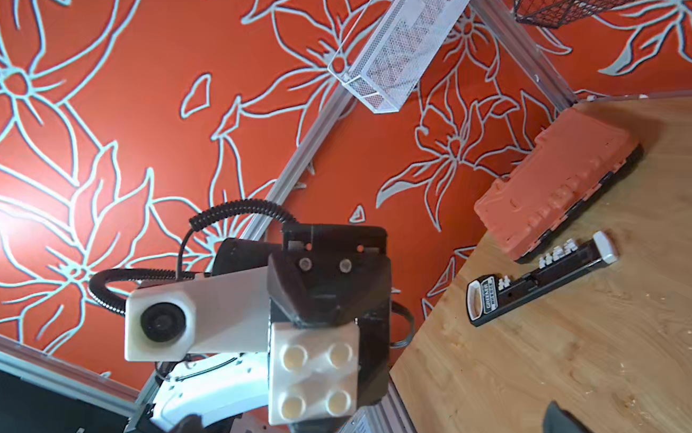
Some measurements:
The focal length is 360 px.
sensor-to-pixel (73, 93) distance ... 619 millimeters
pixel (19, 416) distance from pixel (117, 1) ... 756 millimeters
pixel (471, 200) z distance from camera ... 827 millimeters
nearer of pixel (19, 416) and pixel (117, 1) ... pixel (117, 1)
